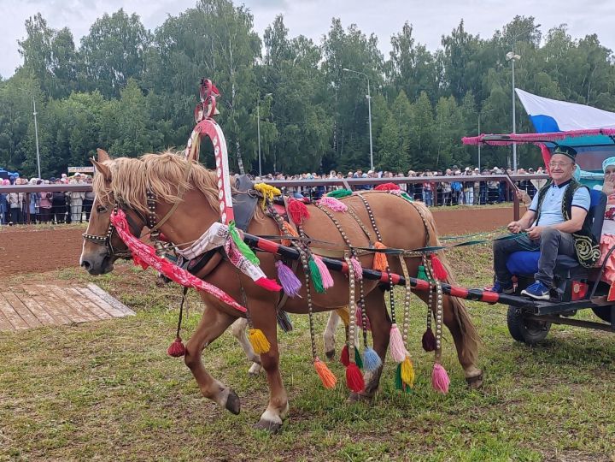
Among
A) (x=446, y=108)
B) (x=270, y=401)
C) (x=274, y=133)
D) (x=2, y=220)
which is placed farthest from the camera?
(x=446, y=108)

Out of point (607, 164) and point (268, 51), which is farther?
point (268, 51)

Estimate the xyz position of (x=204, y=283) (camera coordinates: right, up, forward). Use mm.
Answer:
(-685, -350, 3764)

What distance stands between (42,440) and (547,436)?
342 cm

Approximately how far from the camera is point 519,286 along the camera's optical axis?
528cm

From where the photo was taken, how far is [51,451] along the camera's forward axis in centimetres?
372

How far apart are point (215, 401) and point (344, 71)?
49.3 m

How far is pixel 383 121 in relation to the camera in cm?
4944

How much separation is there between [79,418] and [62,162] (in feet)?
146

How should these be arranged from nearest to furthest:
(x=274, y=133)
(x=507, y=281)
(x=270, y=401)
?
(x=270, y=401) < (x=507, y=281) < (x=274, y=133)

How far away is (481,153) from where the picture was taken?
51250 mm

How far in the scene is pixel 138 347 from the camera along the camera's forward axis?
5.92 metres

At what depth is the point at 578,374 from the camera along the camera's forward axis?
497 cm

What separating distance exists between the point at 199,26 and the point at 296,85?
8356 mm

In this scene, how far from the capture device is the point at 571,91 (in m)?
50.3

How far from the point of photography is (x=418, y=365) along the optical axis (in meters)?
5.33

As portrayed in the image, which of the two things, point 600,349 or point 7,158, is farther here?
point 7,158

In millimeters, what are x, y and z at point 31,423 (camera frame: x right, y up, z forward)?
(-1998, -1393, 4086)

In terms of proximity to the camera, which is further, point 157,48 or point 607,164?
point 157,48

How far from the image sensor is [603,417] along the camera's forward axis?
4.05 metres

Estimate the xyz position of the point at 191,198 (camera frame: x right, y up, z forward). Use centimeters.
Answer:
(-82, 23, 399)

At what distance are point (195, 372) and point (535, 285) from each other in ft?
9.66

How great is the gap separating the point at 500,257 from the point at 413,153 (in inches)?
1823
